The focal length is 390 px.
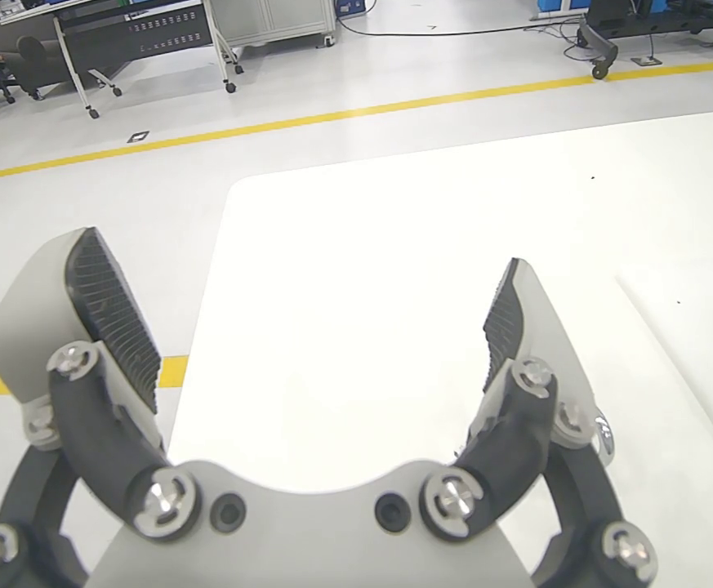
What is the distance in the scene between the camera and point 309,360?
326 mm

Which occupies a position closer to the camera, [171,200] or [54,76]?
[171,200]

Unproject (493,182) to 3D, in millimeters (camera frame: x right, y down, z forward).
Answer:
(151, -123, 433)

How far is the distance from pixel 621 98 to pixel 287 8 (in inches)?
93.61

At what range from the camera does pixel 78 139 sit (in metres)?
2.262

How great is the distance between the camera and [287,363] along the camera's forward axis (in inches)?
12.84

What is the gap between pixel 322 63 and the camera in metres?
2.659

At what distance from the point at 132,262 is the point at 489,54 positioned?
8.099ft

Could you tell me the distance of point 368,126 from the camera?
1995mm

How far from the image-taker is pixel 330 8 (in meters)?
2.790

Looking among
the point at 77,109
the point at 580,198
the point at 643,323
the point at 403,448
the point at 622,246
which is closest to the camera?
the point at 403,448

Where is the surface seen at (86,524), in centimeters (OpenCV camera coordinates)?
(-57.0, 49.4, 80.9)

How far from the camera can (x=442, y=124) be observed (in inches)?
76.52

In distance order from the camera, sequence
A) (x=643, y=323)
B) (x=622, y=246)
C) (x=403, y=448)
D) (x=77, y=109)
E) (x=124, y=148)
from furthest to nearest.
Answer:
(x=77, y=109), (x=124, y=148), (x=622, y=246), (x=643, y=323), (x=403, y=448)

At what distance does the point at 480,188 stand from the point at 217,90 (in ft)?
8.757

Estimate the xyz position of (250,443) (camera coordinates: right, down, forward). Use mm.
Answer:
(-78, 108, 292)

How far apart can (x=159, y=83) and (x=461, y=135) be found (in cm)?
235.6

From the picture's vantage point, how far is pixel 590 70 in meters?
2.137

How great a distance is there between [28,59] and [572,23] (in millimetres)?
4128

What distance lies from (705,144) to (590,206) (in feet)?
0.612

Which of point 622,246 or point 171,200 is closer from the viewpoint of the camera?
point 622,246

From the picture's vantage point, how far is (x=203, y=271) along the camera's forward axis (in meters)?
1.426

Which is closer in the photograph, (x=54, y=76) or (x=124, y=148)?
(x=124, y=148)
